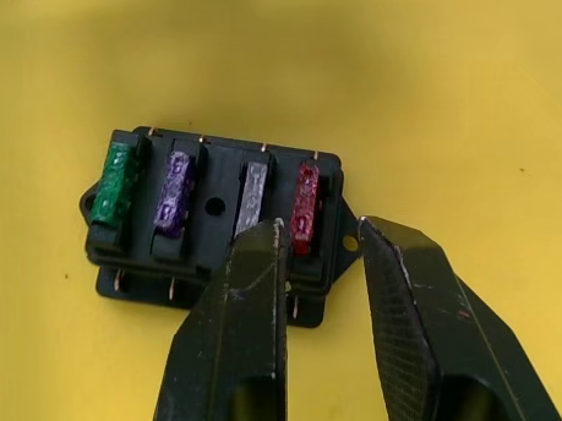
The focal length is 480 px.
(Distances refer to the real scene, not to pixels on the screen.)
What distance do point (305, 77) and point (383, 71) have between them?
0.083 ft

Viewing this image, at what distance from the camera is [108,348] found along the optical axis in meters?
0.130

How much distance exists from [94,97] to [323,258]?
0.281 feet

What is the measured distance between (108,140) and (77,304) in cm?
4.8

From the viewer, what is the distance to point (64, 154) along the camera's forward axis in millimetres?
141

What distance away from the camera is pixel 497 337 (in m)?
0.065

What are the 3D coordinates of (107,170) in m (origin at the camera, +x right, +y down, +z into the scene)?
(-0.045, -0.010, 0.125)

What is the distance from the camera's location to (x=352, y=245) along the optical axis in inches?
5.36

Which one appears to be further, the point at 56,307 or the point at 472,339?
the point at 56,307

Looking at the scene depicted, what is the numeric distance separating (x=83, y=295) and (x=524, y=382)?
11.2 centimetres

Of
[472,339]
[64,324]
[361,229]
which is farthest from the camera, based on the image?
[64,324]

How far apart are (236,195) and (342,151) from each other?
37 mm

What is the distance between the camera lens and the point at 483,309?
6.8 centimetres

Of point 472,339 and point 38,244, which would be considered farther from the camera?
point 38,244

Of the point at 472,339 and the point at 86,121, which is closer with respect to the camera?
the point at 472,339

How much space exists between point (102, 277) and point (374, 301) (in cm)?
7.7

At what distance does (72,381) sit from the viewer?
12.8 cm

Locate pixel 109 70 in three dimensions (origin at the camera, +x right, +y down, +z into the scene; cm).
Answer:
(-5.4, -4.4, 14.8)

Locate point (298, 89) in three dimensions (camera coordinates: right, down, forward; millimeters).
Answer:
(5, -38, 150)

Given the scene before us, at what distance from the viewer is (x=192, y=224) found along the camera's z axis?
126mm

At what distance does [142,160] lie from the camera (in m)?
0.130

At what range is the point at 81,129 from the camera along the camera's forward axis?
14.3 centimetres

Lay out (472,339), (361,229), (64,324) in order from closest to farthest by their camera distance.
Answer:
1. (472,339)
2. (361,229)
3. (64,324)
